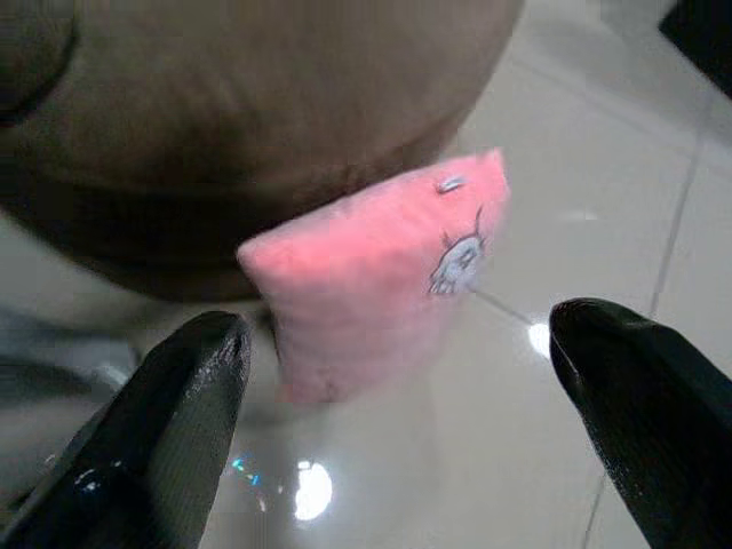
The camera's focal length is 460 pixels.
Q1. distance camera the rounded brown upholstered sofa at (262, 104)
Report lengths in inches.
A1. 17.3 inches.

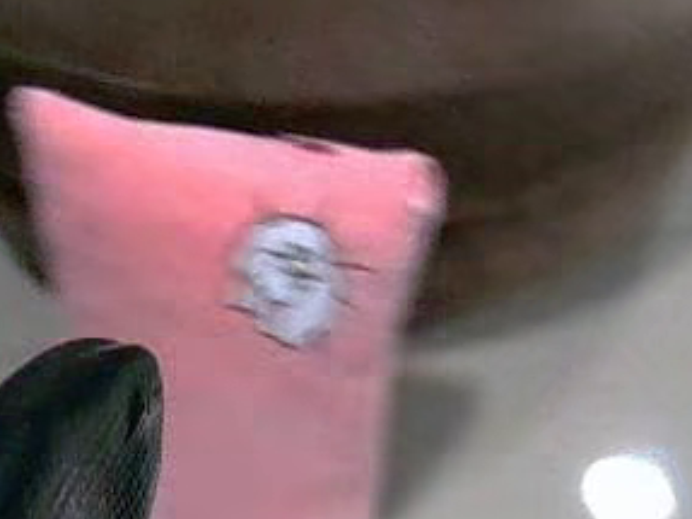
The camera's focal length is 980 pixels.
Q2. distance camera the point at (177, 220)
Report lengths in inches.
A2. 21.9 inches.

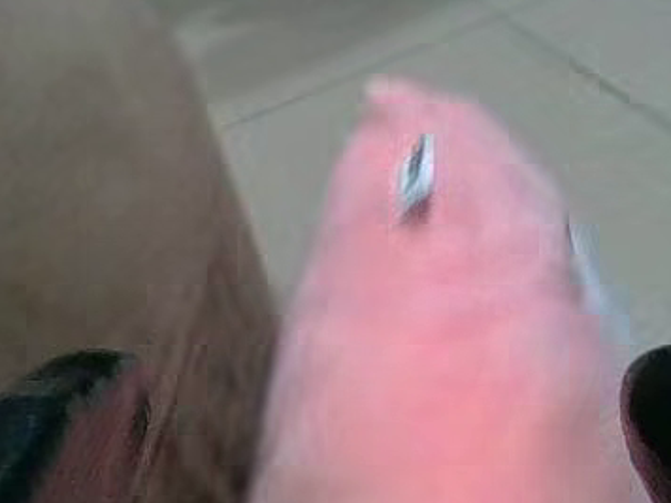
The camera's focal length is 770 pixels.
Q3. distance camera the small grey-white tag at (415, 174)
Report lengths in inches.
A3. 8.7 inches.

